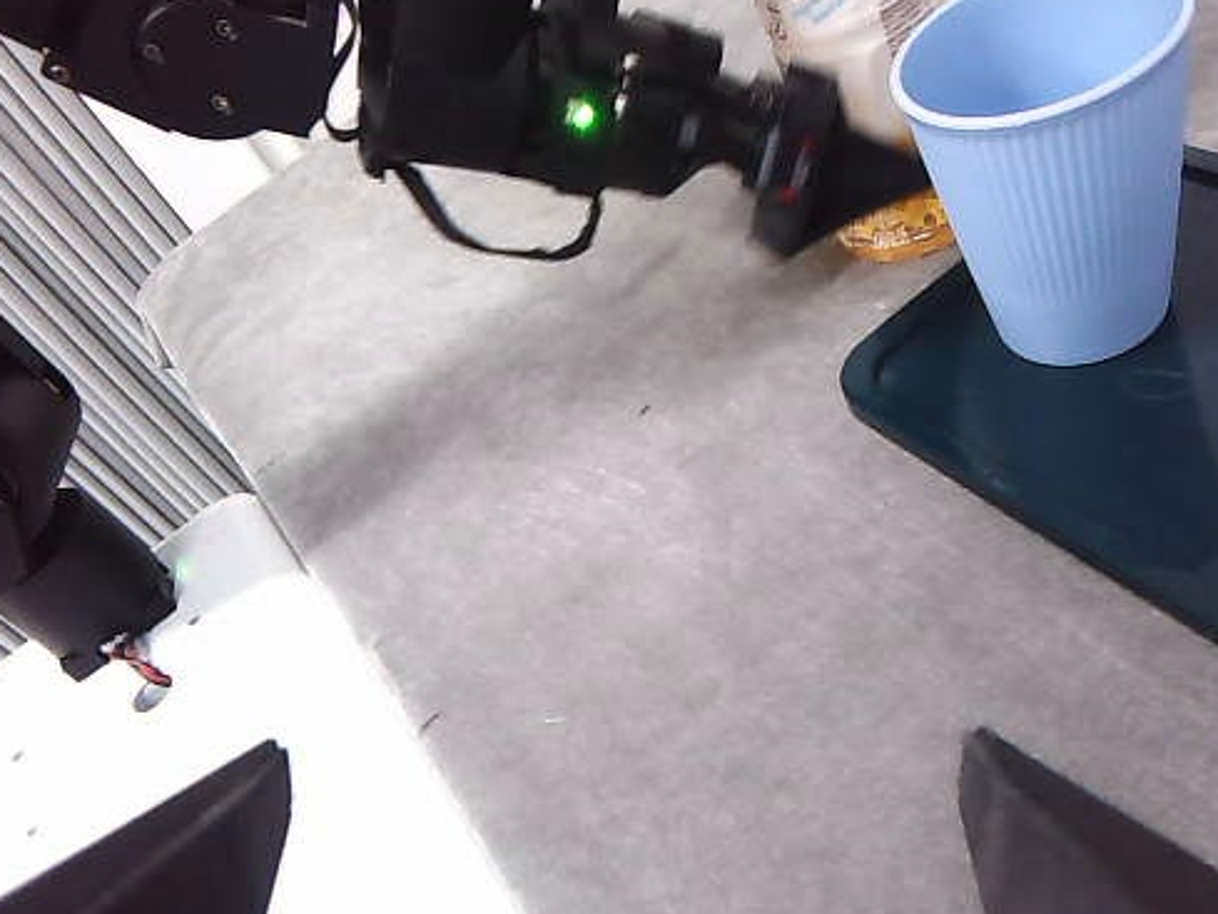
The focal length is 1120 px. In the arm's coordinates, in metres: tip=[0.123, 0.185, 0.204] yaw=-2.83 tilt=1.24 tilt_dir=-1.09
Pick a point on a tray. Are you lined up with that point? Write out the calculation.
Tray: pixel (1204, 481)
Going straight down, the gripper lands: below the image
Offset right in the image ≈ 0.102 m
Offset up in the image ≈ 0.173 m
Image right, in the arm's axes = (cos(yaw), sin(yaw)) = (cos(-2.83), sin(-2.83)) = (-0.952, -0.307)
Image up, in the arm's axes = (-sin(yaw), cos(yaw)) = (0.307, -0.952)
Move = offset right · image right + offset up · image up = 0.102 · (-0.952, -0.307) + 0.173 · (0.307, -0.952) = (-0.044, -0.196) m
Goal = tip + move = (0.123, 0.185) + (-0.044, -0.196) = (0.079, -0.011) m
Length of the move = √((-0.044)² + (-0.196)²) = 0.201 m
Lined up (within 0.02 m)? 0.201 ≥ 0.02, so no
